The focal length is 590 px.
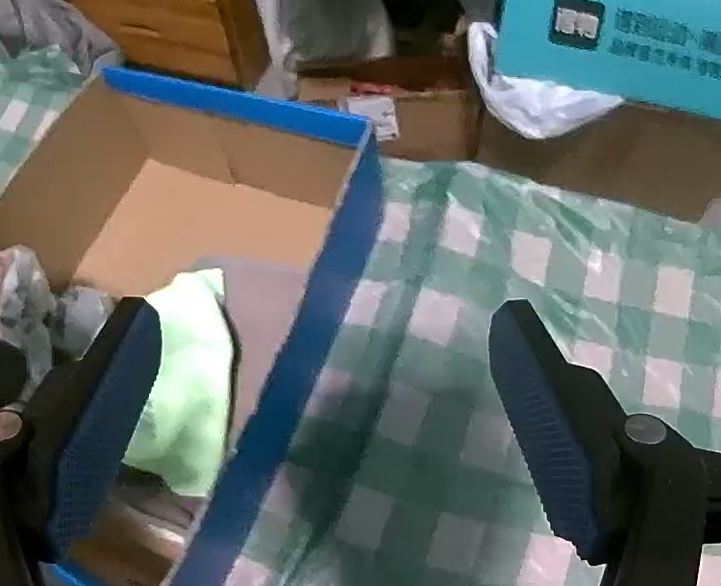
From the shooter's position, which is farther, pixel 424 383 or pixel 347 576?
pixel 424 383

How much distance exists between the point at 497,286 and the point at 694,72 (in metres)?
0.33

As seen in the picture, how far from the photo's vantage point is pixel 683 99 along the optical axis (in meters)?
0.52

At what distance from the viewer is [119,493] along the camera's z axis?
0.30 metres

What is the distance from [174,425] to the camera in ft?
1.01

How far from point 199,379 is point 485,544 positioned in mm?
199

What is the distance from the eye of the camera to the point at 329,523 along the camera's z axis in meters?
0.34

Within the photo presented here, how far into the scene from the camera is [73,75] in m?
0.66

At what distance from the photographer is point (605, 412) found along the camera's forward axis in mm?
87

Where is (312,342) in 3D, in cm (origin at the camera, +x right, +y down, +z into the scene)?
(-2.7, 2.9, 34.3)

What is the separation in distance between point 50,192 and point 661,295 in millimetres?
455

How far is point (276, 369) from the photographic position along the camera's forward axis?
28.7 cm

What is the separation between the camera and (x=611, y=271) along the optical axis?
40.8cm

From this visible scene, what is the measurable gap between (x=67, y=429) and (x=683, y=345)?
0.41m

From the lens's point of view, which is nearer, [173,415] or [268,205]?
[173,415]

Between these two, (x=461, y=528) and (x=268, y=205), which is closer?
(x=461, y=528)

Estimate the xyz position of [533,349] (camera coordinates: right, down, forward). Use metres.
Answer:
(0.030, 0.011, 0.103)

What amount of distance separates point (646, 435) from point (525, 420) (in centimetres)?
2.5

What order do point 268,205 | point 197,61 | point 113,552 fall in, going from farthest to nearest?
point 197,61
point 268,205
point 113,552

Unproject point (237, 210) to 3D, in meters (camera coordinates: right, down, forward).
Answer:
(-0.096, -0.064, 0.456)

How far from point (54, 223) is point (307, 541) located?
288 mm

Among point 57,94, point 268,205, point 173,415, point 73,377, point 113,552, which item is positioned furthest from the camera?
point 57,94

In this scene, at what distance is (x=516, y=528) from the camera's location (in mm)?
345
